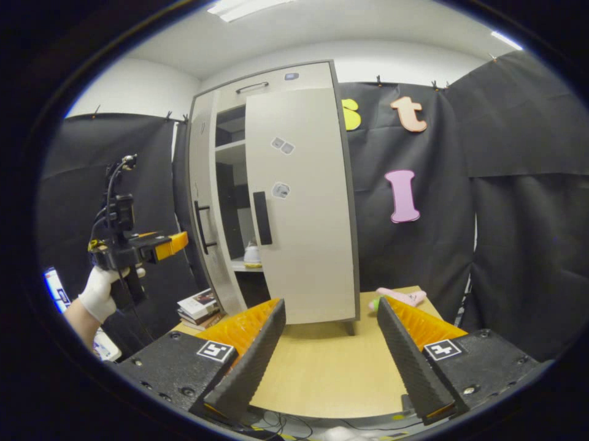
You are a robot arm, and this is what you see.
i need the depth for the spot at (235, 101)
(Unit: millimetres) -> 544
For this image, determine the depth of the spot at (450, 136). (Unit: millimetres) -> 766
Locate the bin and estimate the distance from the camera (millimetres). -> no bin in this image
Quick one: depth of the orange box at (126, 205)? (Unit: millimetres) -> can't see any orange box
